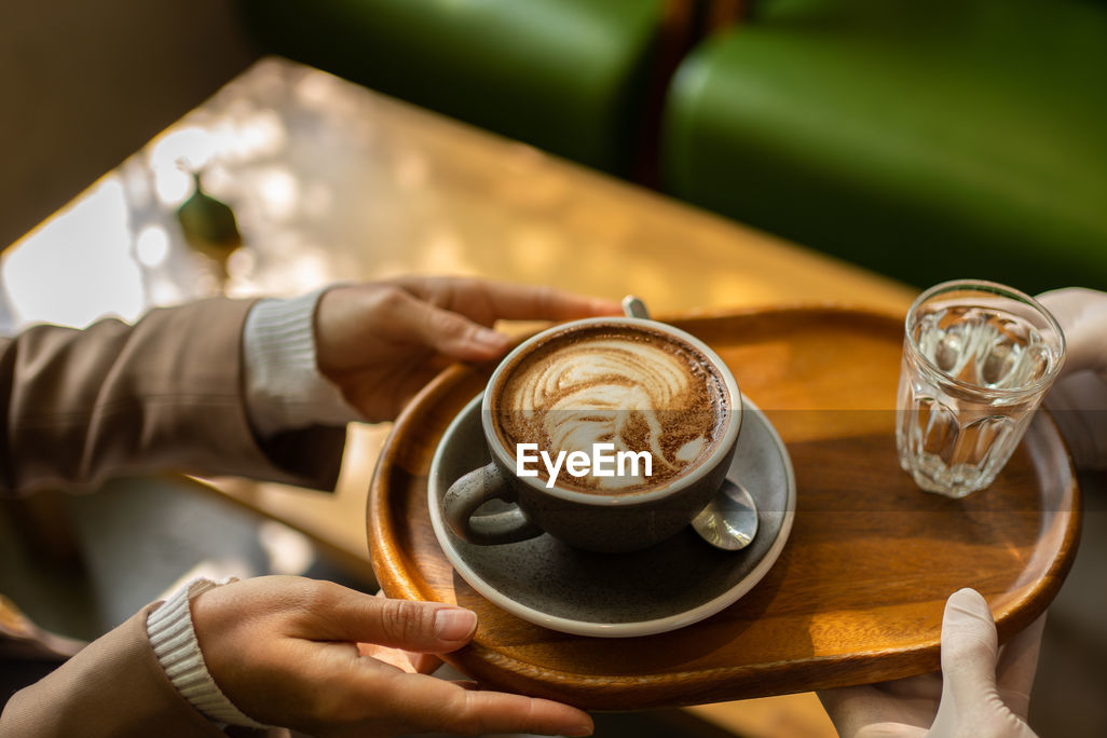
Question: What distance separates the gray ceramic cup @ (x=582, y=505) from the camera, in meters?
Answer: roughly 0.457 m

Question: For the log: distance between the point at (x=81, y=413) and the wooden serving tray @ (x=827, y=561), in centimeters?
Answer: roughly 37.9 cm

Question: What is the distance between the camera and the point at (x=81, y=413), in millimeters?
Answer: roughly 637 mm

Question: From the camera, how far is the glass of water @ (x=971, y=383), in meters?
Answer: roughly 0.537 m

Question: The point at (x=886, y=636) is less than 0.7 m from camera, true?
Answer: yes

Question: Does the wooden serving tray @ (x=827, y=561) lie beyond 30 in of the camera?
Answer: no

